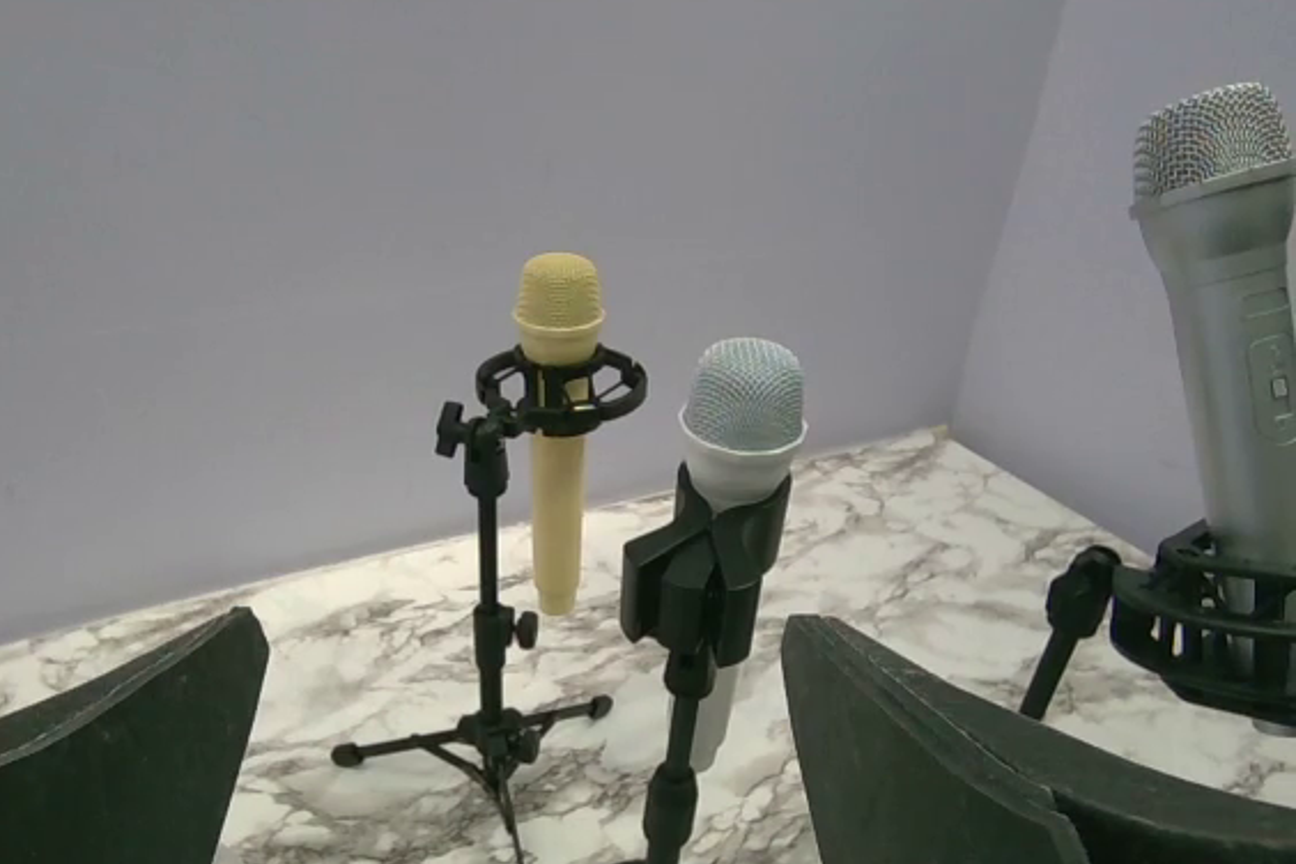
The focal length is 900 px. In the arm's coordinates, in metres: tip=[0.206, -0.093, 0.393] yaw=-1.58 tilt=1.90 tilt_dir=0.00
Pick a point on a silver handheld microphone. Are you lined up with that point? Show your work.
Silver handheld microphone: pixel (1212, 162)
Spot straight below the gripper: below the image
Error right in the image ≈ 0.225 m
Error up in the image ≈ 0.205 m
Image right, in the arm's axes = (cos(yaw), sin(yaw)) = (cos(-1.58), sin(-1.58)) = (-0.009, -1.000)
Image up, in the arm's axes = (-sin(yaw), cos(yaw)) = (1.000, -0.009)
Move = error right * image right + error up * image up = 0.225 * (-0.009, -1.000) + 0.205 * (1.000, -0.009) = (0.203, -0.227) m
Goal = tip + move = (0.206, -0.093) + (0.203, -0.227) = (0.409, -0.320) m
Length of the move = sqrt(0.203^2 + (-0.227)^2) = 0.305 m
Lined up (within 0.02 m)? 0.305 >= 0.02, so no
